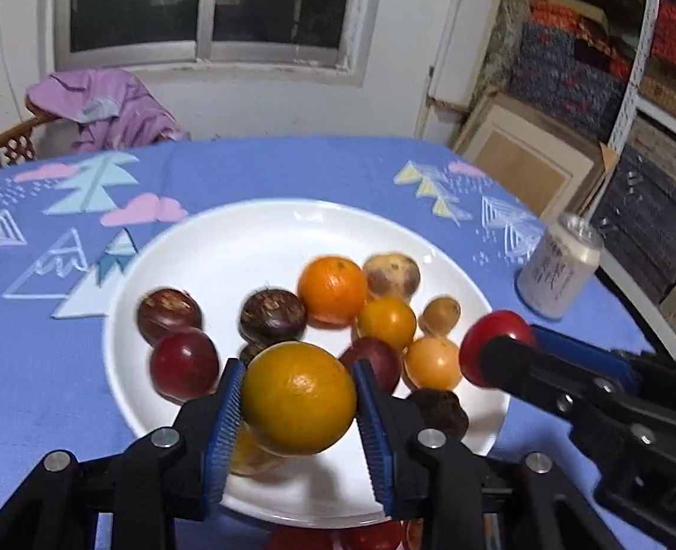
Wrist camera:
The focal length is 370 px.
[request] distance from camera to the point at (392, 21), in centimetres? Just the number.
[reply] 110.4
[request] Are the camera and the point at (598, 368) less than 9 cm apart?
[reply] No.
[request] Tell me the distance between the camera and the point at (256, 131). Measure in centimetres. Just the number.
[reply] 124.0
